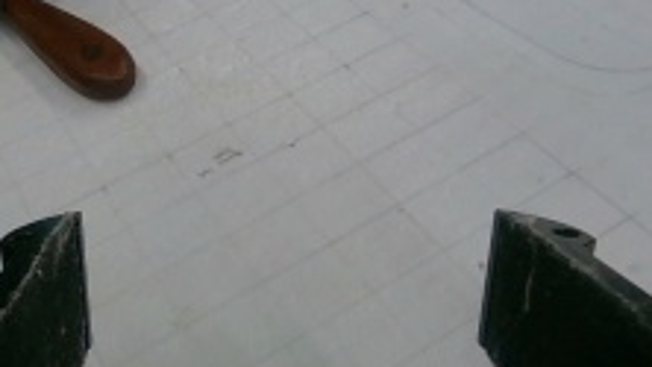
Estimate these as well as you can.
What's the camera's distance to the spot at pixel 198,253? Give it in mm. -> 181 mm.
how far is the spot at pixel 277,30 from the spoon at 77,48 in real life
Give it in mm. -> 74 mm.
which of the spot at pixel 298,201 and the spoon at 77,48 does the camera see from farther away -> The spoon at 77,48.
What distance separates the spot at pixel 392,312 from the camera? Give it in mm. -> 170 mm.
Out of the spot at pixel 95,168 and the spot at pixel 277,30, which is closer in? -> The spot at pixel 95,168.
Is the spot at pixel 69,339 more remote from the camera than the spot at pixel 403,347? Return a boolean. -> False
how far is it the spot at pixel 69,339 to the spot at pixel 392,312
Give it in mm. -> 93 mm.
